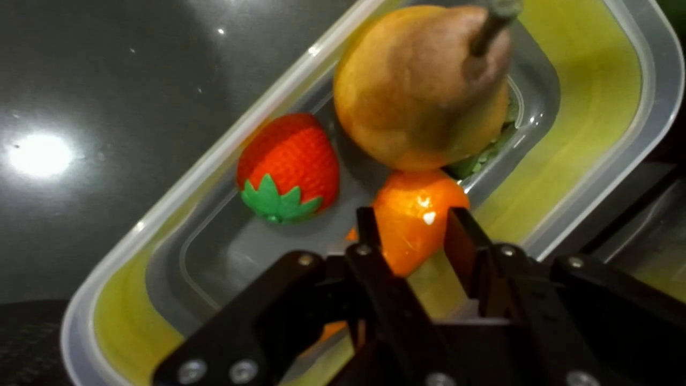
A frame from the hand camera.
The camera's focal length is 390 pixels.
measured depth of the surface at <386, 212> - 17.2 cm
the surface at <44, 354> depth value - 19.8 cm
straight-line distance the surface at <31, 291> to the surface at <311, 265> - 16.5 cm
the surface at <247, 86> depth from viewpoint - 19.2 cm
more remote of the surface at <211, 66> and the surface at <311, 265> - The surface at <211, 66>
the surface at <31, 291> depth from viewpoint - 19.3 cm
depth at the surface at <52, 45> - 17.9 cm
